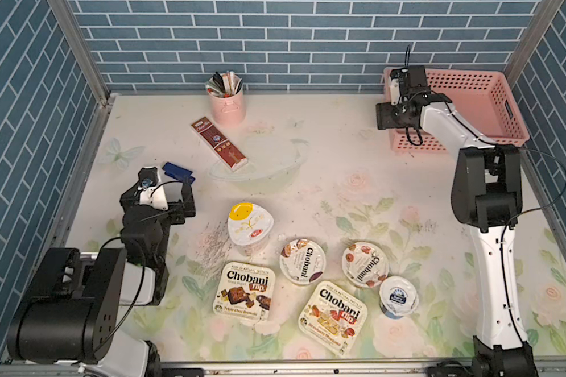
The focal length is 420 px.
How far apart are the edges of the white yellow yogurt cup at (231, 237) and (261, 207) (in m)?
0.09
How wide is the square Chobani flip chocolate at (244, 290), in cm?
11.5
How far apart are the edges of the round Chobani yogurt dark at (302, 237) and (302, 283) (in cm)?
9.1
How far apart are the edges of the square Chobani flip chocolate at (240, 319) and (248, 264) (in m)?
0.10
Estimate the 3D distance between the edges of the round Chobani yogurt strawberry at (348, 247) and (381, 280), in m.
0.09
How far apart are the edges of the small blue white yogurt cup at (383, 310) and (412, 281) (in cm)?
8.1
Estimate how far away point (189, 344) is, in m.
0.81
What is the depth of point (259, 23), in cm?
108.5
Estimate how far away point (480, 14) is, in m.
1.07
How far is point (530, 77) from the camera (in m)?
1.14
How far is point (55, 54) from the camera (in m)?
1.03
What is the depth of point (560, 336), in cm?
81.7
